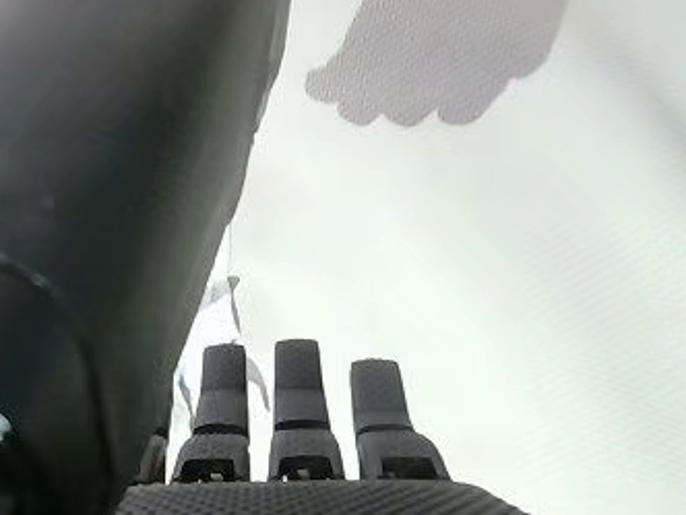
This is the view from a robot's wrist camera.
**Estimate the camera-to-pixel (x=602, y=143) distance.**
About 35.0 cm

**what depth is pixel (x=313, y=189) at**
About 38.9 cm

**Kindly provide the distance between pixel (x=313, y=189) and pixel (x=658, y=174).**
About 16.9 cm

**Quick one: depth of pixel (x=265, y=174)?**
About 40.6 cm

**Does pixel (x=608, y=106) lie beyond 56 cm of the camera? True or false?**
False

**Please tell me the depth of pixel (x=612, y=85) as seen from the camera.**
About 36.1 cm

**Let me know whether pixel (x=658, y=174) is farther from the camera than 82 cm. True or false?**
False

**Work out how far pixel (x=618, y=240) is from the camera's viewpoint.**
About 33.2 cm

